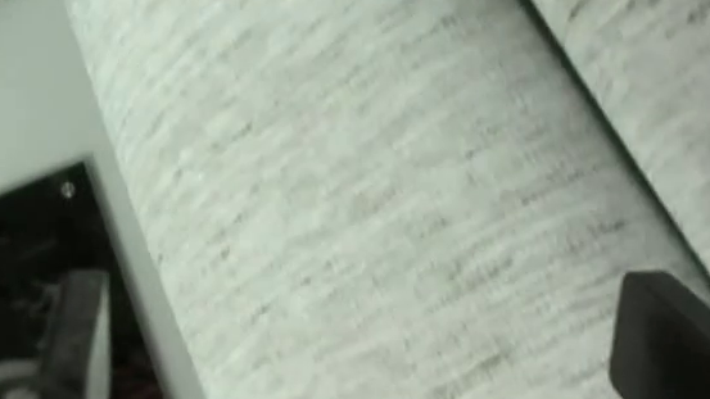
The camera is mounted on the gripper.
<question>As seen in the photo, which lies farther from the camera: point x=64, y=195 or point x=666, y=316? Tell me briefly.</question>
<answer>point x=64, y=195</answer>
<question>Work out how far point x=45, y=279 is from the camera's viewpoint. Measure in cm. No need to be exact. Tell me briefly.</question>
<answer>160 cm from the camera.</answer>
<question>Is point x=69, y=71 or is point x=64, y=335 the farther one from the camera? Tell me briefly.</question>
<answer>point x=69, y=71</answer>
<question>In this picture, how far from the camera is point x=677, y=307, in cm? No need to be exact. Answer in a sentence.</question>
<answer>The camera is 16 cm from point x=677, y=307.</answer>
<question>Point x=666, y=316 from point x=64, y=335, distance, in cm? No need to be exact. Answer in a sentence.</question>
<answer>My estimate is 9 cm.</answer>
